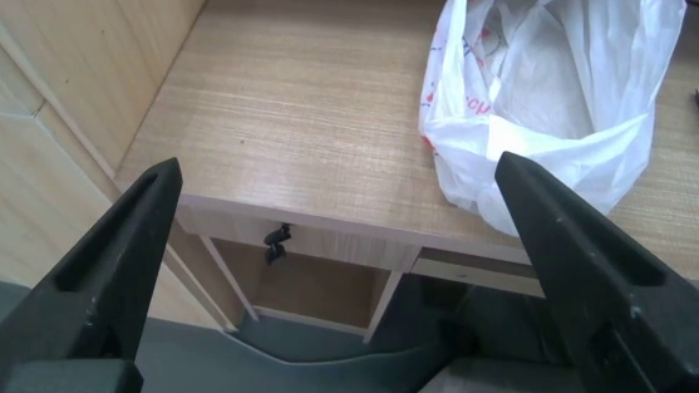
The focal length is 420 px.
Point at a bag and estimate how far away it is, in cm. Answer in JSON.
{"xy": [550, 92], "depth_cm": 43.4}
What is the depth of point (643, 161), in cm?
29.9
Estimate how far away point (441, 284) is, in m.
1.029
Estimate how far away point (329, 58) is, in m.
0.481
